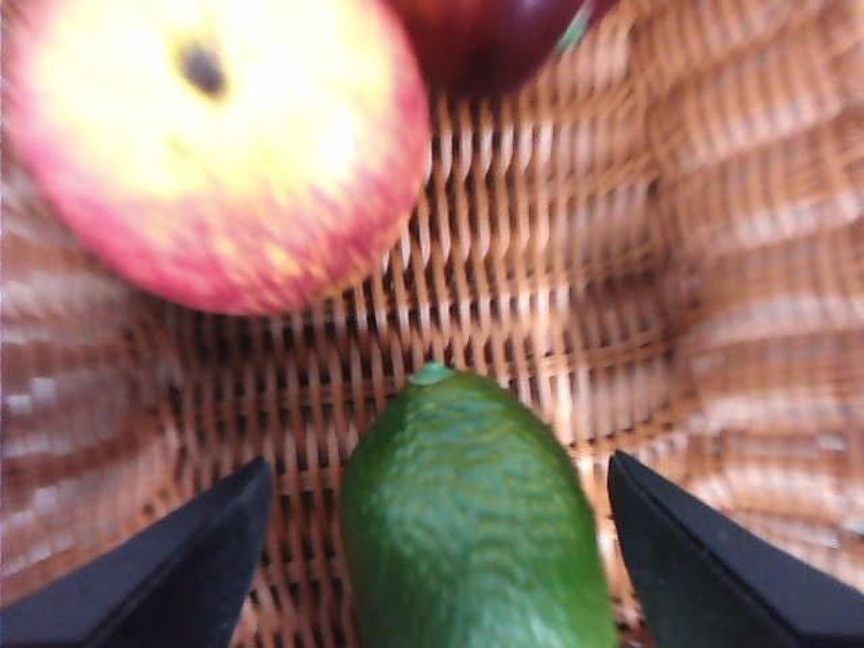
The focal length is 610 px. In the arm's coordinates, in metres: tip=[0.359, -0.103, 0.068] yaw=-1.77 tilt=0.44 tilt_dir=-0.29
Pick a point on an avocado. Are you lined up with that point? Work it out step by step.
Avocado: at (466, 528)
Going straight down, the gripper lands at: (447, 472)
Offset right in the image ~ 0.004 m
Offset up in the image ~ -0.007 m
Image right, in the arm's axes = (cos(yaw), sin(yaw)) = (cos(-1.77), sin(-1.77)) = (-0.198, -0.980)
Image up, in the arm's axes = (-sin(yaw), cos(yaw)) = (0.980, -0.198)
Move = offset right * image right + offset up * image up = 0.004 * (-0.198, -0.980) + (-0.007) * (0.980, -0.198) = (-0.008, -0.003) m
New position = tip + move = (0.359, -0.103) + (-0.008, -0.003) = (0.351, -0.106) m
Length of the move = sqrt((-0.008)**2 + (-0.003)**2) = 0.009 m
Lined up (within 0.02 m)? 0.009 < 0.02, so yes
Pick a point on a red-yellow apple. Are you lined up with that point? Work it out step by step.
Red-yellow apple: at (218, 150)
Going straight down, the gripper lands at: (447, 472)
Offset right in the image ~ -0.036 m
Offset up in the image ~ 0.054 m
Image right, in the arm's axes = (cos(yaw), sin(yaw)) = (cos(-1.77), sin(-1.77)) = (-0.198, -0.980)
Image up, in the arm's axes = (-sin(yaw), cos(yaw)) = (0.980, -0.198)
Move = offset right * image right + offset up * image up = -0.036 * (-0.198, -0.980) + 0.054 * (0.980, -0.198) = (0.060, 0.025) m
New position = tip + move = (0.359, -0.103) + (0.060, 0.025) = (0.419, -0.078) m
Length of the move = sqrt(0.060**2 + 0.025**2) = 0.065 m
Lined up (within 0.02 m)? 0.065 >= 0.02, so no
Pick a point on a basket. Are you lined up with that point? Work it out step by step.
Basket: at (567, 311)
Going straight down, the gripper lands at: (447, 472)
Offset right in the image ~ 0.035 m
Offset up in the image ~ 0.036 m
Image right, in the arm's axes = (cos(yaw), sin(yaw)) = (cos(-1.77), sin(-1.77)) = (-0.198, -0.980)
Image up, in the arm's axes = (-sin(yaw), cos(yaw)) = (0.980, -0.198)
Move = offset right * image right + offset up * image up = 0.035 * (-0.198, -0.980) + 0.036 * (0.980, -0.198) = (0.028, -0.041) m
New position = tip + move = (0.359, -0.103) + (0.028, -0.041) = (0.387, -0.144) m
Length of the move = sqrt(0.028**2 + (-0.041)**2) = 0.050 m
Lined up (within 0.02 m)? 0.050 >= 0.02, so no
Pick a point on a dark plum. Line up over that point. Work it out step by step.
Dark plum: at (486, 33)
Going straight down, the gripper lands at: (447, 472)
Offset right in the image ~ 0.008 m
Offset up in the image ~ 0.086 m
Image right, in the arm's axes = (cos(yaw), sin(yaw)) = (cos(-1.77), sin(-1.77)) = (-0.198, -0.980)
Image up, in the arm's axes = (-sin(yaw), cos(yaw)) = (0.980, -0.198)
Move = offset right * image right + offset up * image up = 0.008 * (-0.198, -0.980) + 0.086 * (0.980, -0.198) = (0.083, -0.025) m
New position = tip + move = (0.359, -0.103) + (0.083, -0.025) = (0.442, -0.128) m
Length of the move = sqrt(0.083**2 + (-0.025)**2) = 0.087 m
Lined up before moving (within 0.02 m)? 0.087 >= 0.02, so no
